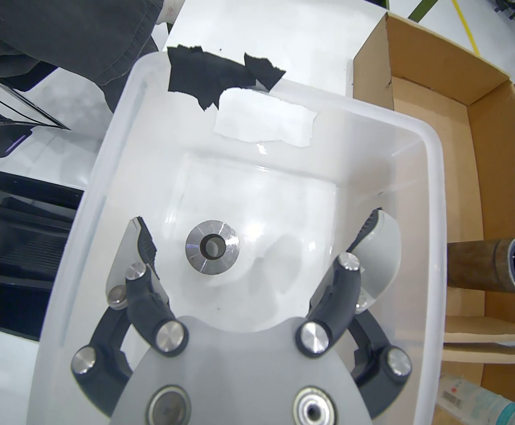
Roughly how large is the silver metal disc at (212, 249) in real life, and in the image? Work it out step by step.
Actual size ≈ 3.8 cm
Edge pixels: (212, 220), (212, 274)
Size in the image = 274 - 220 = 54 px
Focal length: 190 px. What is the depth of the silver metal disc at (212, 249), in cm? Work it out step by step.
Distance from the camera = focal length * actual size / size in the image = 190 * 3.8 / 54 = 13.4 cm
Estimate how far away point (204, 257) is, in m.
0.13
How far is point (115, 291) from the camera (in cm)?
8.1
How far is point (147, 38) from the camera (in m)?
0.34
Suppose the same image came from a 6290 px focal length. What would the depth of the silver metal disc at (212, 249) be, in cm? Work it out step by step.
Distance from the camera = focal length * actual size / size in the image = 6290 * 3.8 / 54 = 442.6 cm
